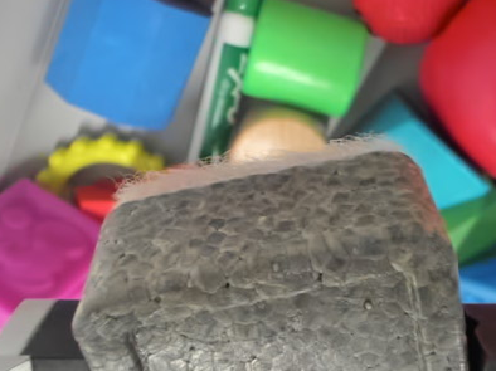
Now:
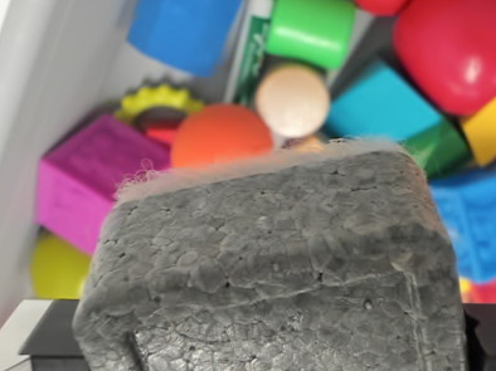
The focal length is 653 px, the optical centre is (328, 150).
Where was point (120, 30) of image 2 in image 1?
[37, 68]
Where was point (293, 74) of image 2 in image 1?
[282, 125]
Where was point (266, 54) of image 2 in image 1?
[244, 96]
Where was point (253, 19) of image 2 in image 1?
[226, 48]
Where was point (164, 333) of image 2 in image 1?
moved
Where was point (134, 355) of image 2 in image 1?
moved
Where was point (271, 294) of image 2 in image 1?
moved
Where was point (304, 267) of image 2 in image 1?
moved
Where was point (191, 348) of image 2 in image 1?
moved
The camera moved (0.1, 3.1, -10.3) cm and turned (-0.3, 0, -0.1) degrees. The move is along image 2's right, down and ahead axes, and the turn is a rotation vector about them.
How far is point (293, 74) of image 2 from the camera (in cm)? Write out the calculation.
Match in image 1: (282, 125)
Lens distortion: small
Without the rotation = (282, 125) rotated by (0.3, 0, 0.1) degrees = (282, 121)
Shift in y = 121 - 74 = 47 px
Pixels from centre = 121 - 150 = -29 px
Depth = (focal length * move down - pixels from centre * move ahead) / shift = (653 * 3.1 - (-29) * (-10.3)) / 47 = (2024.3 - 298.7) / 47 = 1725.6 / 47 = 36.7 cm
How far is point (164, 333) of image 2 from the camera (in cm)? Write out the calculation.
Match in image 1: it moved, so can't triangulate
Depth: about 8.7 cm
